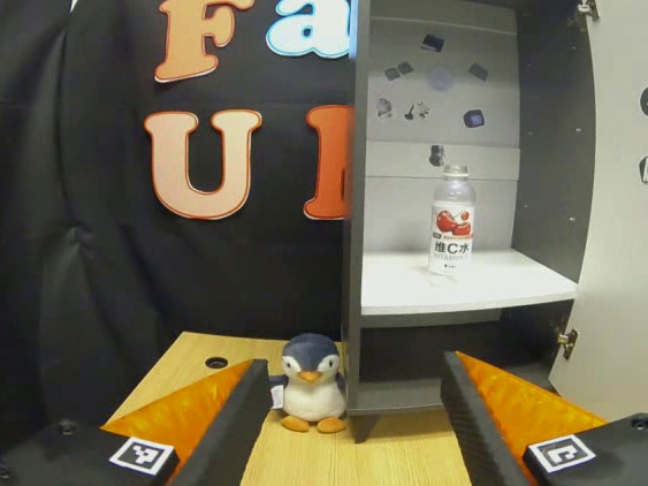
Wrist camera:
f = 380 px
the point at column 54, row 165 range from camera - 80.8 centimeters
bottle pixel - column 451, row 221
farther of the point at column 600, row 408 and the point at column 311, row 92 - The point at column 311, row 92
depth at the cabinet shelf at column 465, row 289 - 51.4 centimeters
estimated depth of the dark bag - No dark bag in this image
